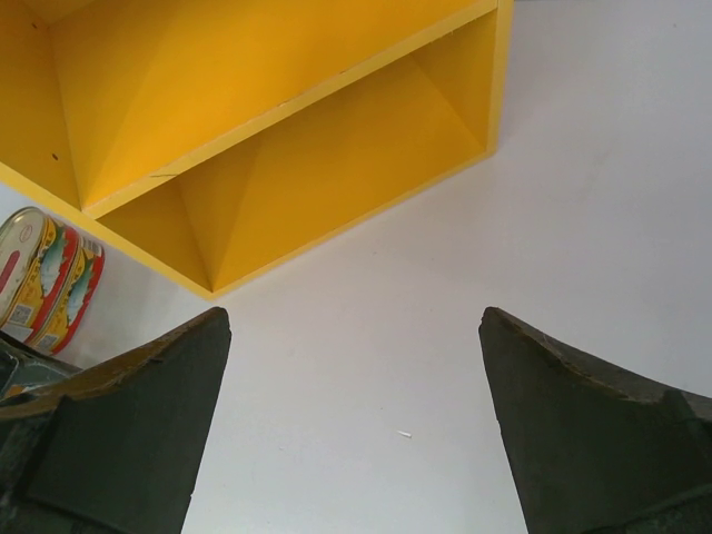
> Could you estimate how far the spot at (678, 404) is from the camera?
7.0 cm
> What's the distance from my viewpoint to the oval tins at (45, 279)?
44.3 cm
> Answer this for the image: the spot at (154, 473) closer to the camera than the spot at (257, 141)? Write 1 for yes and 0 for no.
1
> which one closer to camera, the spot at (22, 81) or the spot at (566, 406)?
the spot at (566, 406)
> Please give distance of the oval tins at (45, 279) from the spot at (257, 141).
27.2 cm
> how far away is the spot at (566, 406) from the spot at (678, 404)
2.2 cm
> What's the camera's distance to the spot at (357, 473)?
37.4 cm
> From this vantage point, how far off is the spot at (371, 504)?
36.3 cm
